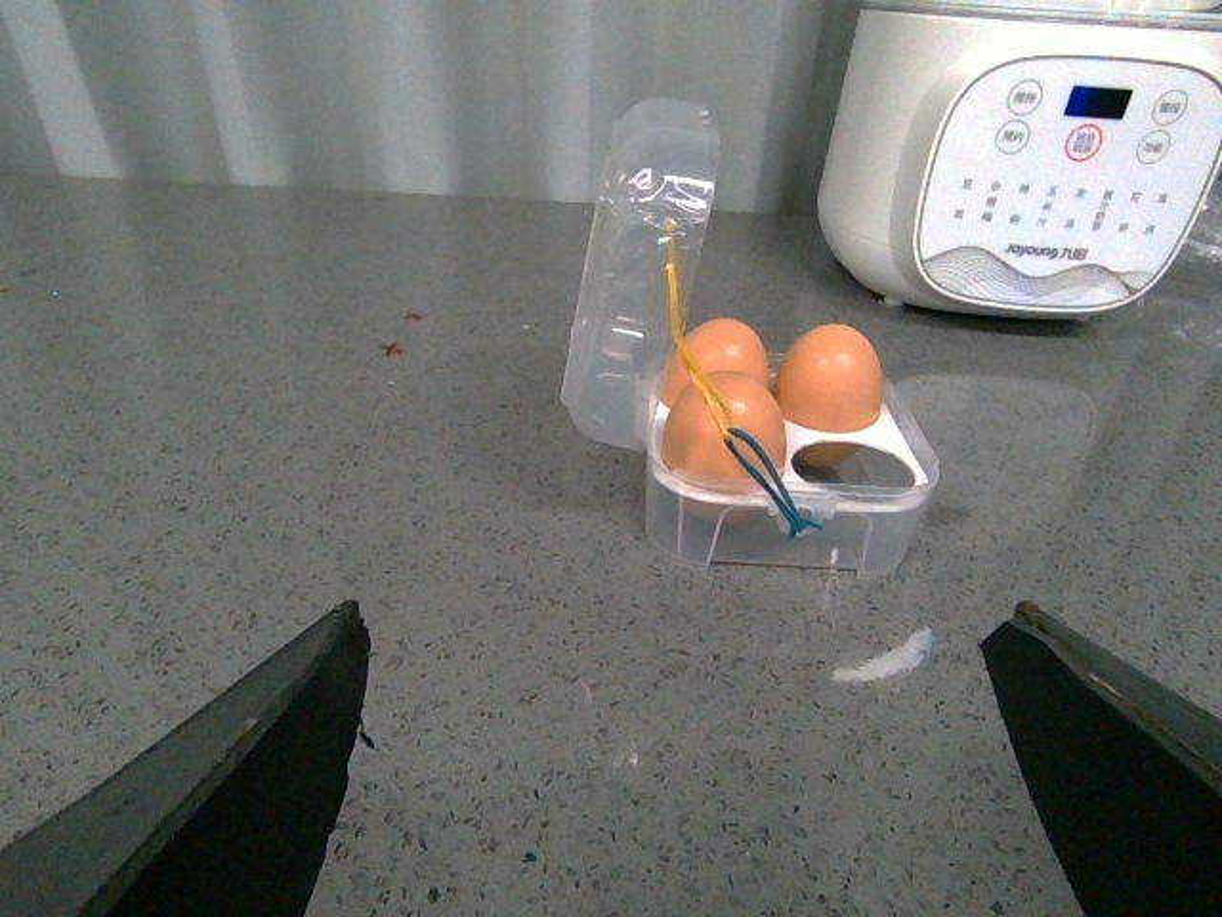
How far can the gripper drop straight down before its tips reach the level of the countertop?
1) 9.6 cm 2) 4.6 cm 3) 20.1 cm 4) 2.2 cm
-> 1
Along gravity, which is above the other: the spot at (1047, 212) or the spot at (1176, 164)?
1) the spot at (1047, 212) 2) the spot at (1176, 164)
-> 2
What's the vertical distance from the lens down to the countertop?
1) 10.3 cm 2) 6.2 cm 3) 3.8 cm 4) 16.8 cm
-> 4
